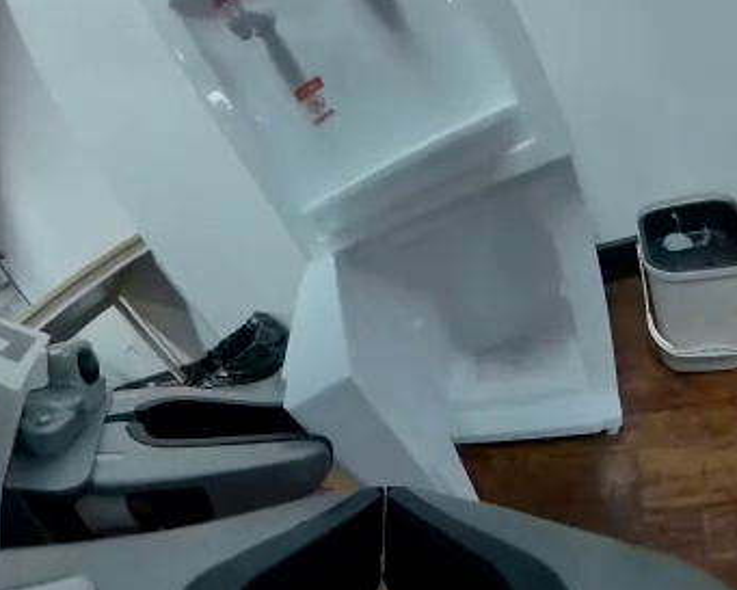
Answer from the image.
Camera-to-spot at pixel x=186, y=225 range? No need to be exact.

73 cm.

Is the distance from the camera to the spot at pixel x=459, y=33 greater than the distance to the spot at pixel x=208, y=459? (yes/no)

Yes.

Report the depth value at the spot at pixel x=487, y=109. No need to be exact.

24 cm.

